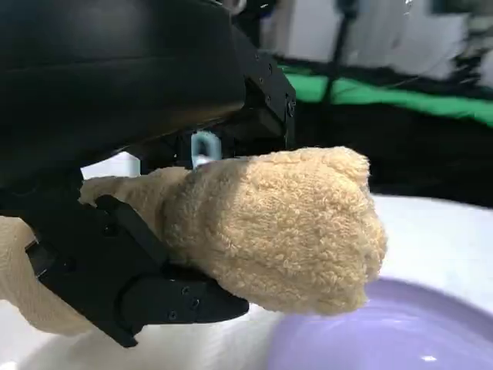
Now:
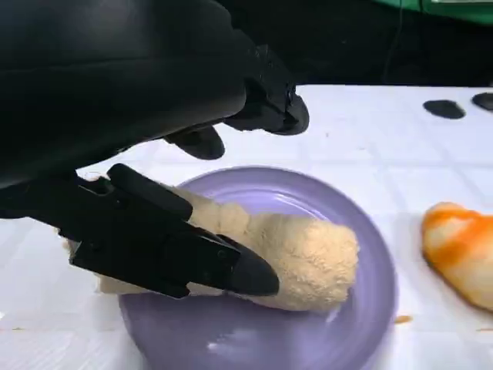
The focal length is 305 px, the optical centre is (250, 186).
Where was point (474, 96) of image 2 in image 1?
out of view
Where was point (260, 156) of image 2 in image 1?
[398, 269]
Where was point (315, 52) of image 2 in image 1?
[425, 167]
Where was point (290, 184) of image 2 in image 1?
[457, 316]
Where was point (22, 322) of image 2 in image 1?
out of view
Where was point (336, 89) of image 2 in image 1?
[468, 210]
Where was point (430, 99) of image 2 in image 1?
out of view
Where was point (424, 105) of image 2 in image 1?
out of view
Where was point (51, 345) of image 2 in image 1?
out of view
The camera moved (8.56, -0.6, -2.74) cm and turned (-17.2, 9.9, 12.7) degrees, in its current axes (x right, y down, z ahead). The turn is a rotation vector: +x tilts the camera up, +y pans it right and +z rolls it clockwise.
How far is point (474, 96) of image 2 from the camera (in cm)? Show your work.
Same point in image 1: out of view, so can't triangulate
Estimated depth ≈ 47.3 cm
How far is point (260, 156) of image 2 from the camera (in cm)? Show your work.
Same point in image 1: (398, 269)
Lens distortion: small
Without the rotation = (398, 269) rotated by (17.2, -9.9, -12.7) degrees = (339, 148)
Shift in x = 339 - 260 = 79 px
Pixels from centre = 339 - 250 = 89 px
Depth = (focal length · move right - pixels from centre · move ahead) / shift = (305 · 8.56 - 89 · (-2.74)) / 79 = (2610.8 - (-243.86)) / 79 = 2854.66 / 79 = 36.1 cm
